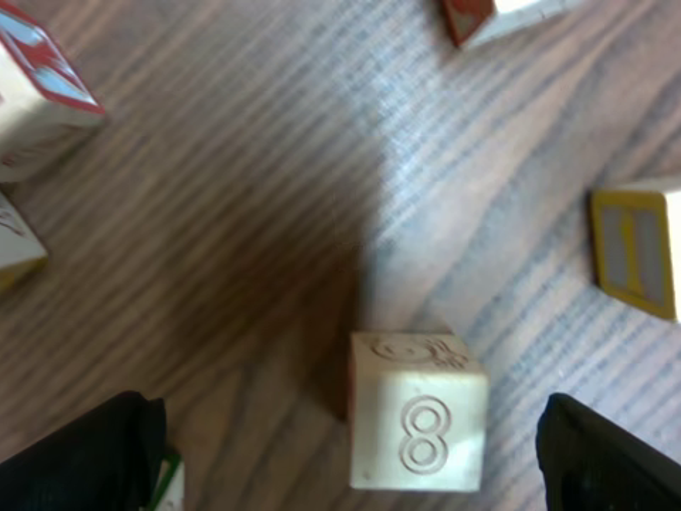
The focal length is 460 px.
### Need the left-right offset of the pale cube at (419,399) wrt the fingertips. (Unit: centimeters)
2.0 centimeters right.

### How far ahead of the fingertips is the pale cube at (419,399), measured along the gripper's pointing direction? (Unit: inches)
About 0.3 inches.

